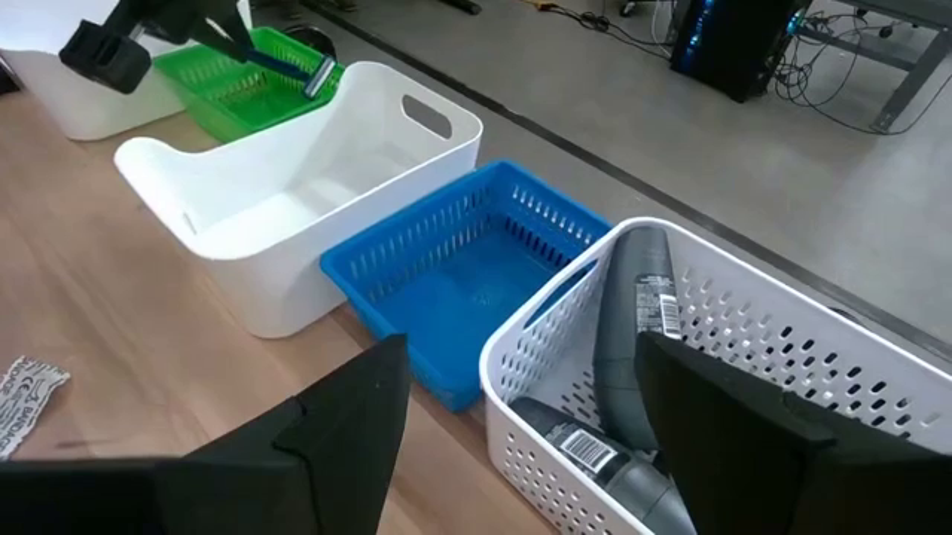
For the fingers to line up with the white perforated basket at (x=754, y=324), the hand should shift 0.130 m right.
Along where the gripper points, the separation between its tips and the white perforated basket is 0.130 m.
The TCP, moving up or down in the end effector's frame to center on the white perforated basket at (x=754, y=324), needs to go 0.061 m down.
